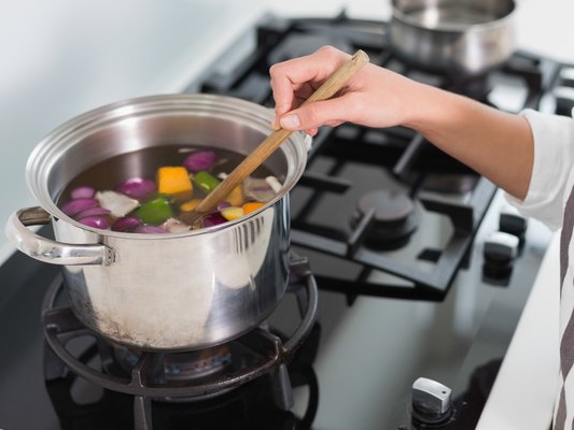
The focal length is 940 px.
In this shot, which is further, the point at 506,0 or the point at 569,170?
the point at 506,0

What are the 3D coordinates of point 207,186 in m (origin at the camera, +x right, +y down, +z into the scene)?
(-0.09, -0.03, 1.01)

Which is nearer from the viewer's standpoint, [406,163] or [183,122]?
[183,122]

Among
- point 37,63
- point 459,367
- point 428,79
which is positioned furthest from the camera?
point 428,79

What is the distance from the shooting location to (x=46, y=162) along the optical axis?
3.06 feet

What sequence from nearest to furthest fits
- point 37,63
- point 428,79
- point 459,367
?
1. point 459,367
2. point 37,63
3. point 428,79

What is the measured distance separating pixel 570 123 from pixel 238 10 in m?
0.74

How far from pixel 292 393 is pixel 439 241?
0.31 m

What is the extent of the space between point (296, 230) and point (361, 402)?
28 centimetres

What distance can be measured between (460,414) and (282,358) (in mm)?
182

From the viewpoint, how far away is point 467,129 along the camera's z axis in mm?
1032

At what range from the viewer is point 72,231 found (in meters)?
0.83

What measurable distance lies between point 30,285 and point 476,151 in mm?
536

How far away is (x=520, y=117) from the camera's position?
106 centimetres

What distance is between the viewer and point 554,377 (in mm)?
941

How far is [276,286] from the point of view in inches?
36.8

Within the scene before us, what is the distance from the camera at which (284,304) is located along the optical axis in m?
1.06

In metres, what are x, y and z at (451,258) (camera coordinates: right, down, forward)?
(0.19, 0.05, 1.09)

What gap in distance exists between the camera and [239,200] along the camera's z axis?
99 cm

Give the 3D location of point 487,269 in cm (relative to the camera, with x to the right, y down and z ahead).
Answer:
(23, 6, 109)

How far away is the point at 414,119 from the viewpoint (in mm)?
1011

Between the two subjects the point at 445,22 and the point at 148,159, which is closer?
the point at 148,159

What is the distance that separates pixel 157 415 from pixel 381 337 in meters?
0.25
